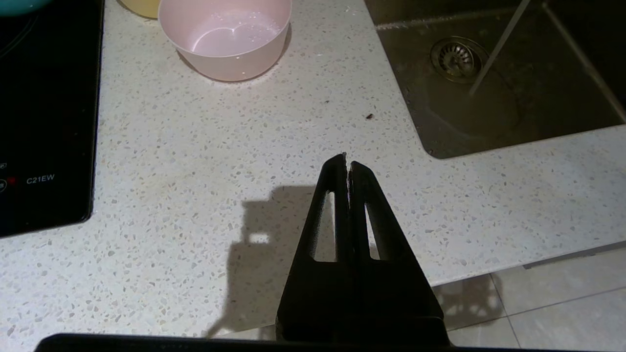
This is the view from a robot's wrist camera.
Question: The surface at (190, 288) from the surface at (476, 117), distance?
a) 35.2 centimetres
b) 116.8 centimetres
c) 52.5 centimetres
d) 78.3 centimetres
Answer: c

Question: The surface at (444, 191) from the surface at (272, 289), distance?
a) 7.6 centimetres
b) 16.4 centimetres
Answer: b

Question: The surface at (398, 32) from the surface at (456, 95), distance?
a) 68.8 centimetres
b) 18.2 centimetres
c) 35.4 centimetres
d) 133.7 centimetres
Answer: b

